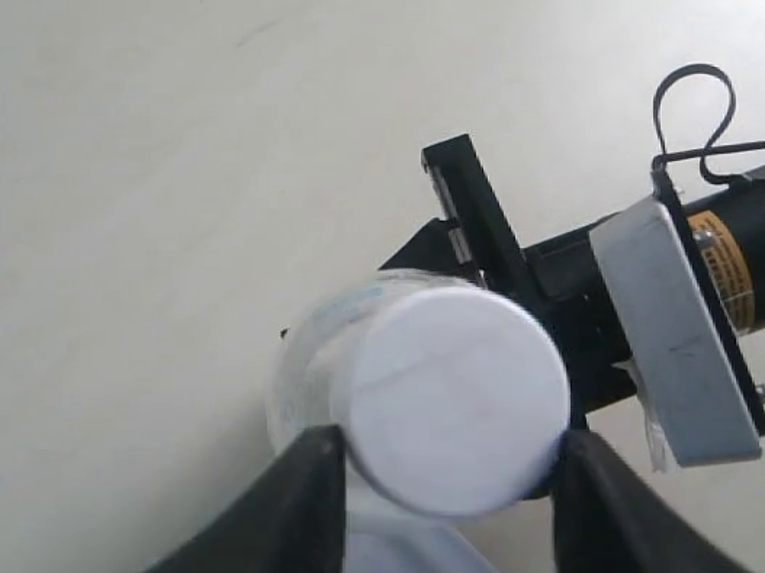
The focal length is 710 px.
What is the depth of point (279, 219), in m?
0.353
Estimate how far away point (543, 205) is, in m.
0.387
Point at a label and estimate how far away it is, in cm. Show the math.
Pixel: (725, 260)
Edges: (704, 212), (752, 324)
Size in pixels = √((752 − 704)² + (324 − 212)²) = 122 px
True size ≈ 4.1 cm
Distance = focal length × true size / size in pixels = 710 × 4.1 / 122 = 23.9 cm
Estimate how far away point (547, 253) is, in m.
0.234
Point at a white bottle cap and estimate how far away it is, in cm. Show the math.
Pixel: (450, 393)
Edges: (395, 501), (516, 305)
Size in pixels = √((516 − 395)² + (501 − 305)²) = 230 px
True size ≈ 3.6 cm
Distance = focal length × true size / size in pixels = 710 × 3.6 / 230 = 11.1 cm
